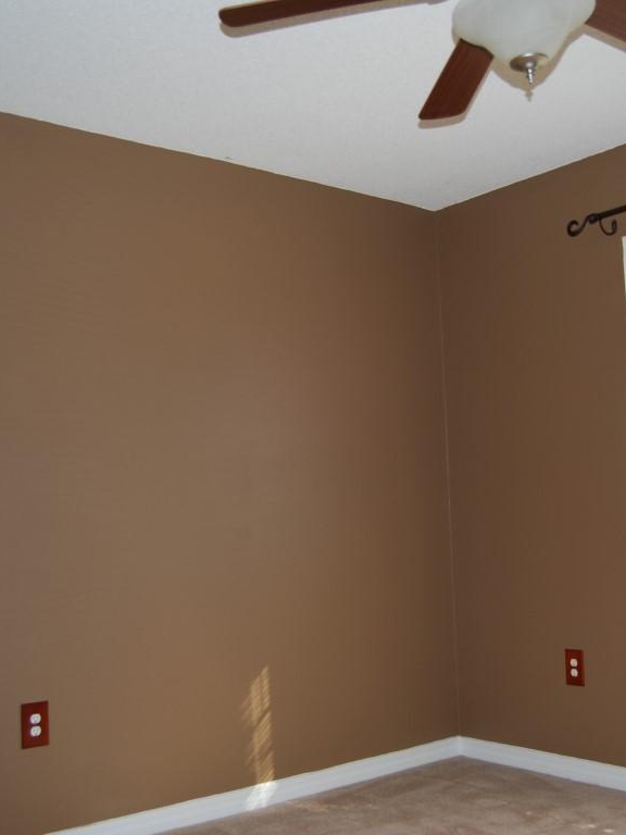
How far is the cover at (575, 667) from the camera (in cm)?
358.0
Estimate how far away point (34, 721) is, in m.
2.869
